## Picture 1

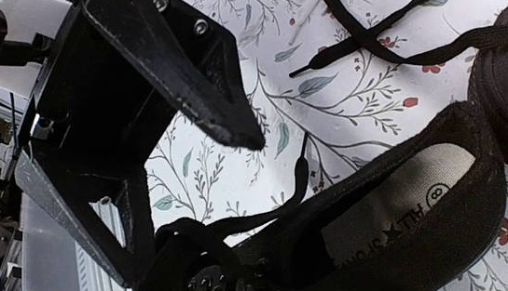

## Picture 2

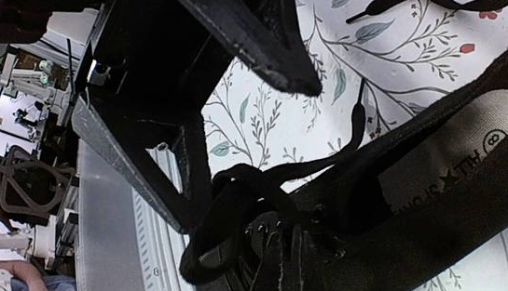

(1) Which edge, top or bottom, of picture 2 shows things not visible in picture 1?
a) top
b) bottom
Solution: b)
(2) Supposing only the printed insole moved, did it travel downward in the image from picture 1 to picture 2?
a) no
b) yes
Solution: a)
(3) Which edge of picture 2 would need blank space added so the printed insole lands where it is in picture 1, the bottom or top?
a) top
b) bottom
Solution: a)
